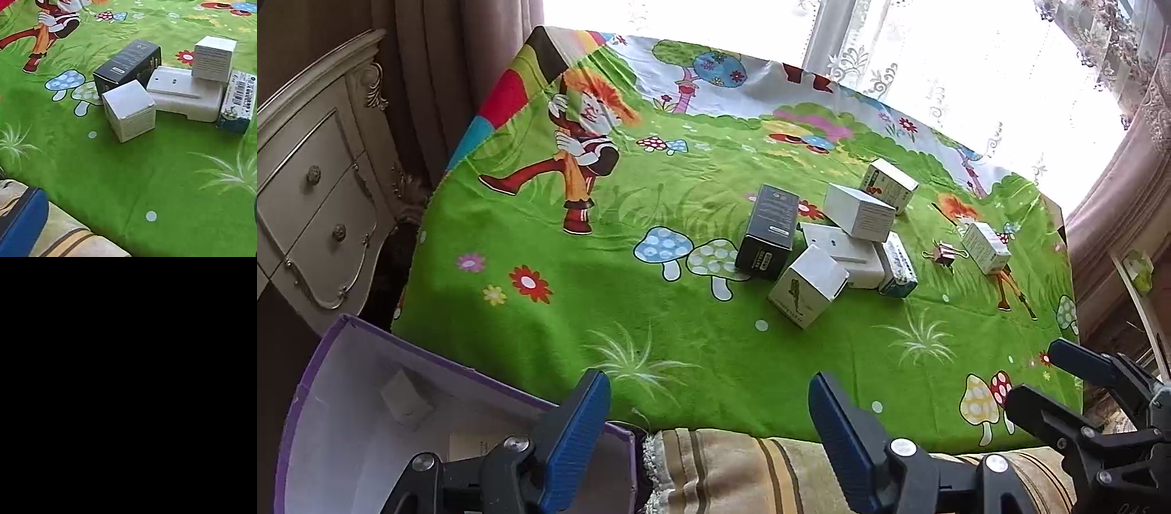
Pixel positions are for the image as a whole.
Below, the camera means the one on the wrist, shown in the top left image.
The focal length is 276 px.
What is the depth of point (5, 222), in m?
0.082
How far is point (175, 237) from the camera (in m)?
0.216
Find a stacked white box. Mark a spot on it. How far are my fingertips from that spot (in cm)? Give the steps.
Where the fingertips would meet: pixel (154, 186), depth ≈ 12.9 cm
Stacked white box: pixel (214, 57), depth ≈ 28.1 cm
Forward = object depth - fingertip depth = 28.1 - 12.9 = 15.2 cm
Right of the fingertips ≈ 6.4 cm
Down from the fingertips ≈ -9.3 cm
Straight-line distance = √(forward² + right² + down²) = √(15.2² + 6.4² + (-9.3)²) = 18.9 cm
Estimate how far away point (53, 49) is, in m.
0.416
